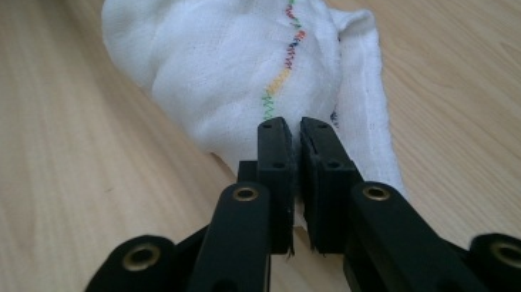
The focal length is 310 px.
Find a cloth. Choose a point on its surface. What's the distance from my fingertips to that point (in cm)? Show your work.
Where the fingertips would meet: pixel (291, 139), depth ≈ 11.2 cm
Cloth: pixel (237, 49), depth ≈ 11.2 cm
Forward = object depth − fingertip depth = 11.2 − 11.2 = 0.0 cm
Right of the fingertips ≈ -2.0 cm
Down from the fingertips ≈ -3.3 cm
Distance = √(forward² + right² + down²) = √(0.0² + (-2.0)² + (-3.3)²) = 3.9 cm
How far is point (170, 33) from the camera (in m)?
0.112
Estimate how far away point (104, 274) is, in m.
0.051
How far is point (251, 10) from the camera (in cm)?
13.3
